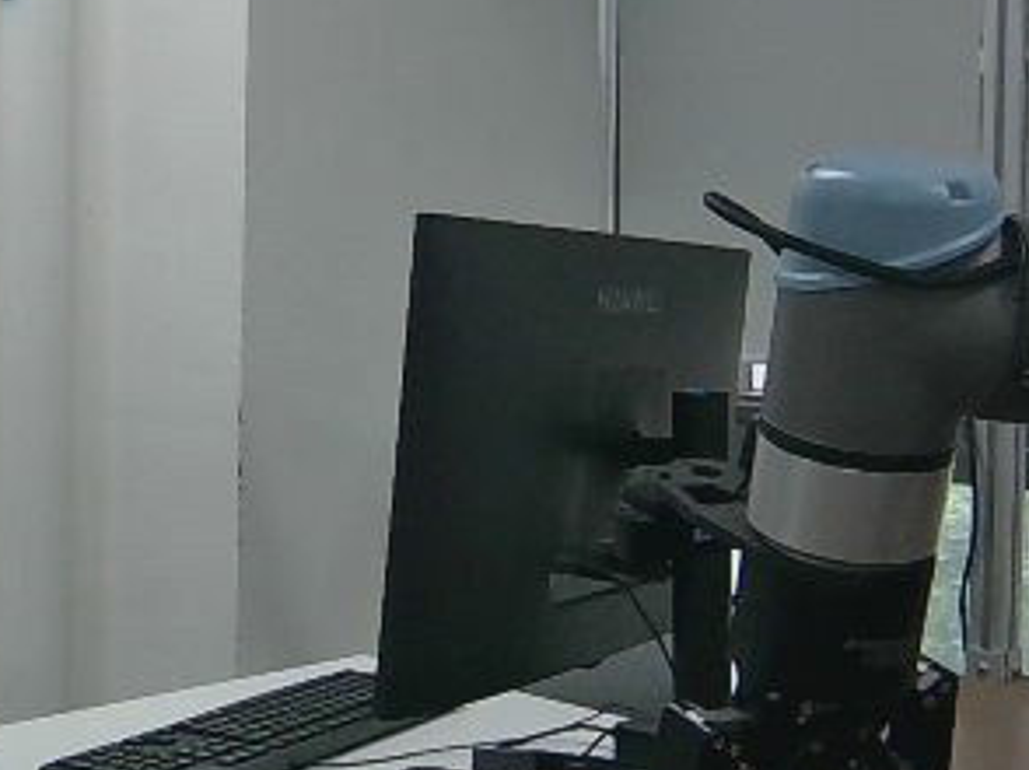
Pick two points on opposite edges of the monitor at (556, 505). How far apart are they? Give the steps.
Real span ≈ 31.7 cm
Endpoints: (540, 681), (582, 232)
Span in pixels = sqrt((582 - 540)^2 + (681 - 232)^2) = 451 px
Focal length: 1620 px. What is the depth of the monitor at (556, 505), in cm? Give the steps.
Depth = focal length * real span / span in pixels = 1620 * 31.7 / 451 = 113.9 cm
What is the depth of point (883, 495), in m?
0.601
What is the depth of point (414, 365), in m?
0.993
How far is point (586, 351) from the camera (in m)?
1.148
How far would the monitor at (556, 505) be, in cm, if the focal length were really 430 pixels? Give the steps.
Depth = focal length * real span / span in pixels = 430 * 31.7 / 451 = 30.2 cm
